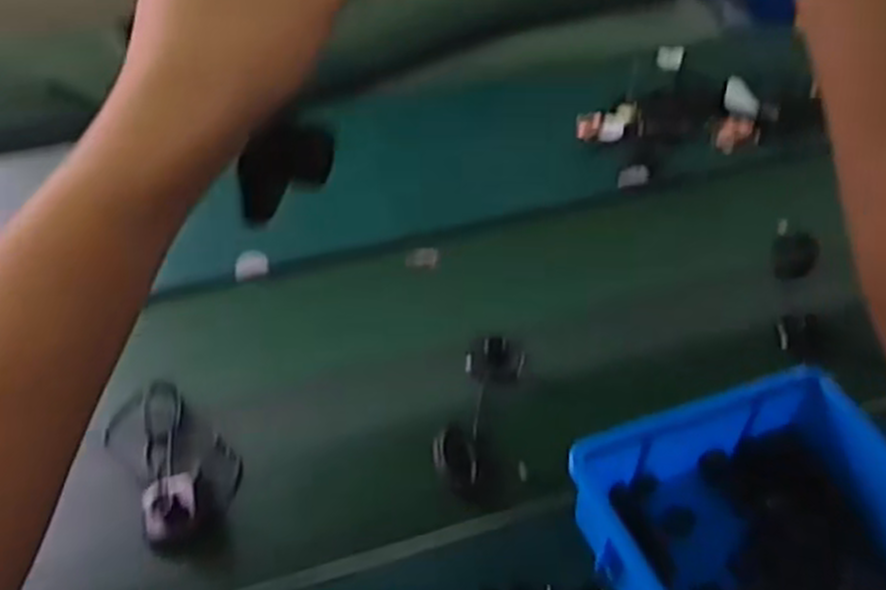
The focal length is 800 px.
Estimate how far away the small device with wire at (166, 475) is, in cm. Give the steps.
Edge pixels: (111, 414), (216, 529)
Real span ≈ 15.2 cm
Span in the image = sqrt((216 - 111)^2 + (529 - 414)^2) = 156 px
Depth = focal length * real span / span in the image = 800 * 15.2 / 156 = 77.9 cm
